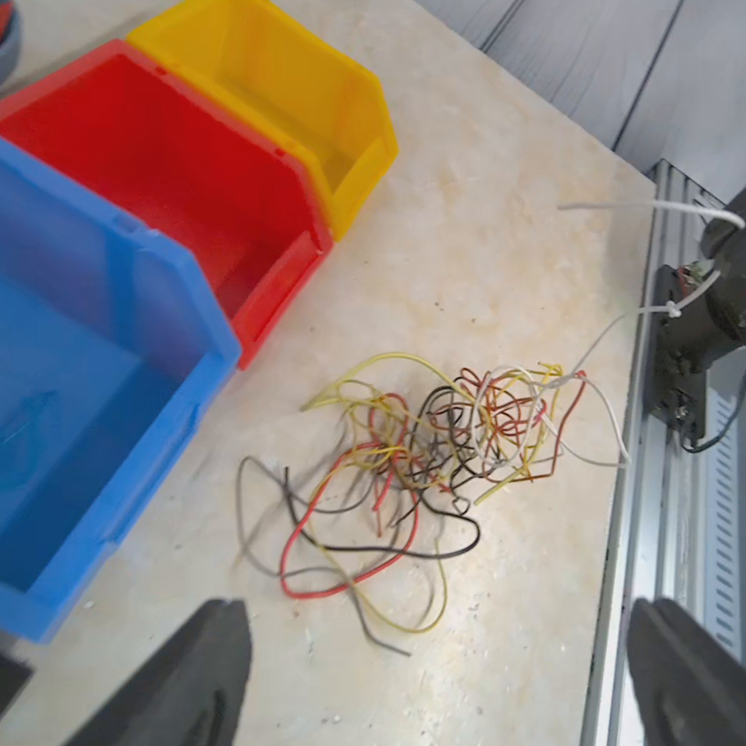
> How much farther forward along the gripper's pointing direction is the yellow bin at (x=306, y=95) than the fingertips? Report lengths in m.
It's 0.405 m.
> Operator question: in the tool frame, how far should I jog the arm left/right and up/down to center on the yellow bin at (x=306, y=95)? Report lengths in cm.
Shift 9.8 cm left and 5.0 cm up.
